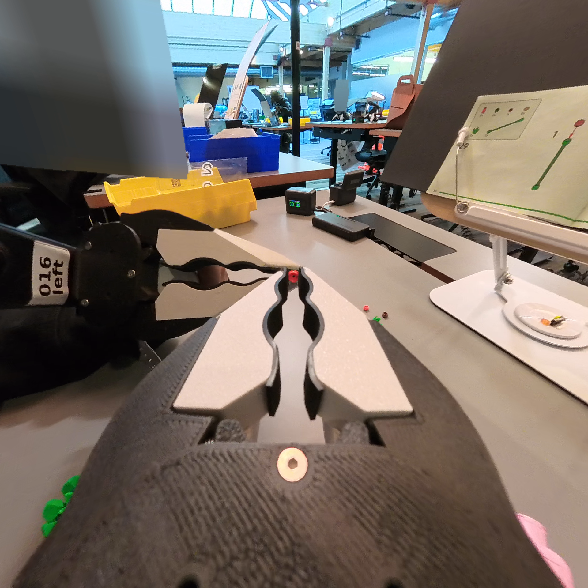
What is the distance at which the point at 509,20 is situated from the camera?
245 millimetres

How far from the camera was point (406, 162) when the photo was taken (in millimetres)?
327

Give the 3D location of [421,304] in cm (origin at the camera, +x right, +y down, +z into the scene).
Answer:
(18.1, 1.5, 35.1)

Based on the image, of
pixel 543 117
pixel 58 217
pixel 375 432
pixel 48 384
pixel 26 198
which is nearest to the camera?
pixel 375 432

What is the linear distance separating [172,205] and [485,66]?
51.8 centimetres

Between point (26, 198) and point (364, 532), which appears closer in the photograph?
point (364, 532)

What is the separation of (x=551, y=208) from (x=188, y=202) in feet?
1.820

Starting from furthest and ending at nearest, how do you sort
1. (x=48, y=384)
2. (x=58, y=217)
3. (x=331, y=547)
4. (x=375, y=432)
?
(x=58, y=217), (x=48, y=384), (x=375, y=432), (x=331, y=547)

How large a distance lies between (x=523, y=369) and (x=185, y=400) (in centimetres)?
33.9

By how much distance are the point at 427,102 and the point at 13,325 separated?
0.523 meters

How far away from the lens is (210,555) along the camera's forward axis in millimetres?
39

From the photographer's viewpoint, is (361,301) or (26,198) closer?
(361,301)

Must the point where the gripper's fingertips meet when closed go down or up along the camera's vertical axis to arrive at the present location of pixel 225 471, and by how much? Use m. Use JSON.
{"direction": "down", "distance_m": 0.050}

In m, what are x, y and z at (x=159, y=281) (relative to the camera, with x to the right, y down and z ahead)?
(-0.102, -0.009, 0.188)

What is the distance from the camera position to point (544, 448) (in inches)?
7.89

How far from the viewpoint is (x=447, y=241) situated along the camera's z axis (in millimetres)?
514

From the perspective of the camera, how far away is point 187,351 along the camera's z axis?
8.1 centimetres

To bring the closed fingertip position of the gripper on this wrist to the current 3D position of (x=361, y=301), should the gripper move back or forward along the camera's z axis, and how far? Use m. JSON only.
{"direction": "forward", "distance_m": 0.208}

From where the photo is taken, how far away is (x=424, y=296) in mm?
366

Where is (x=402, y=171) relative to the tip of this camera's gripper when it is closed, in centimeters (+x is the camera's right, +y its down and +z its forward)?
(14.6, -15.0, 17.8)

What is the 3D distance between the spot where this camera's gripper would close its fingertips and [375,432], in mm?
106

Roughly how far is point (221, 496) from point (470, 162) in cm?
34.8

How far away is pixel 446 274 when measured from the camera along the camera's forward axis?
1.348 feet

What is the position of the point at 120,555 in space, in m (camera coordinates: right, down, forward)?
(-0.027, 0.041, 0.039)

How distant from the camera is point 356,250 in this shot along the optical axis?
0.488 m

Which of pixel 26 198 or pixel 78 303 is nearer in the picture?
pixel 78 303

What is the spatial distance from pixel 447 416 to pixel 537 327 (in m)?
0.338
